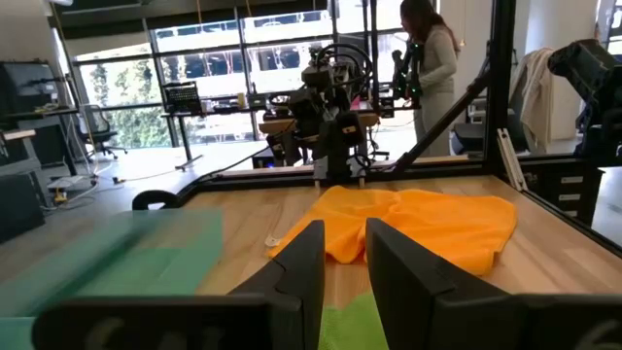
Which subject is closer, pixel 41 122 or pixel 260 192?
pixel 260 192

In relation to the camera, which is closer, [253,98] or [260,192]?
[260,192]

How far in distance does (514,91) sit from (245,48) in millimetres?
3093

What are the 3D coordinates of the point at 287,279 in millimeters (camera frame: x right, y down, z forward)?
(-6, 21, 65)

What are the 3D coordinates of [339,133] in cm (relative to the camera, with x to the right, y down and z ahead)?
(4.8, -8.4, 59.1)

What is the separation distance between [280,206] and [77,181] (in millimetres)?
3863

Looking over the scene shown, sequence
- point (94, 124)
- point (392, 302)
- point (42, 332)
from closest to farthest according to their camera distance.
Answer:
1. point (42, 332)
2. point (392, 302)
3. point (94, 124)

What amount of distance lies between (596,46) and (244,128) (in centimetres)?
372.5

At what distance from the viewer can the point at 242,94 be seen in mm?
3935

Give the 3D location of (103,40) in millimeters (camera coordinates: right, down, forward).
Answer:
(-2727, -1786, 4029)

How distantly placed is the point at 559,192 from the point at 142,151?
477.2 cm

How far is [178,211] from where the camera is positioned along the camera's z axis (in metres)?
0.548

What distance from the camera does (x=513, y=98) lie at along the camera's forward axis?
2096 millimetres

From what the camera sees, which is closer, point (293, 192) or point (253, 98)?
point (293, 192)

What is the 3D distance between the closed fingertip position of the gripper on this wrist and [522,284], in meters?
0.353

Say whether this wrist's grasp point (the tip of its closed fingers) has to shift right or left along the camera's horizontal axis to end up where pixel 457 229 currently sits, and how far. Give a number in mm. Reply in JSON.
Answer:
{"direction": "right", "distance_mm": 213}

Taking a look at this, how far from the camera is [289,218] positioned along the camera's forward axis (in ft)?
1.948

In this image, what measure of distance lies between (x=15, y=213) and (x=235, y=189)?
116.14 inches

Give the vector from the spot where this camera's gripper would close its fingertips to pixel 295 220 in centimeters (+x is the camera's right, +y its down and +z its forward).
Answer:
(-4.3, 5.8, 47.2)

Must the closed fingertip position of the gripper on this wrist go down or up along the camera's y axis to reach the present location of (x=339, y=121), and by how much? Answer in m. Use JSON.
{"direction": "up", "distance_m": 0.124}

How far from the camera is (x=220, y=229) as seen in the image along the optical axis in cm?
50.2

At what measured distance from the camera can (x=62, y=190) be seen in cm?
329.3

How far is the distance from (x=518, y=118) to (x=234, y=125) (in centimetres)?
316.5

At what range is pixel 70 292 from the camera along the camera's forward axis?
0.413m

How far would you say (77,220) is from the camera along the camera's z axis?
9.222ft

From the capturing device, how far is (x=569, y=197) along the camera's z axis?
0.722 metres

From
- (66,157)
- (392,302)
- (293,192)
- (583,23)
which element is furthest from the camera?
(66,157)
